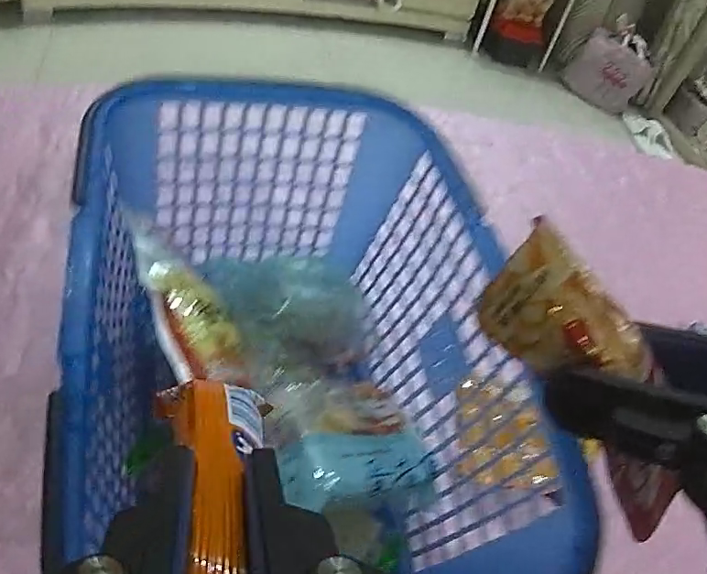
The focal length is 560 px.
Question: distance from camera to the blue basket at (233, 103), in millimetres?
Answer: 266 mm

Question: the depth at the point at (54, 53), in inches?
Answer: 46.0 in

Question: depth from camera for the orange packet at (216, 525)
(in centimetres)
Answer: 9.7 cm

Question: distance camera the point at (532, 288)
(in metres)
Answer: 0.137 m

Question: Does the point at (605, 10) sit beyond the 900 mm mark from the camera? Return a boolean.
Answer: true

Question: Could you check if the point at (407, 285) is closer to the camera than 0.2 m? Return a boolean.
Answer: false

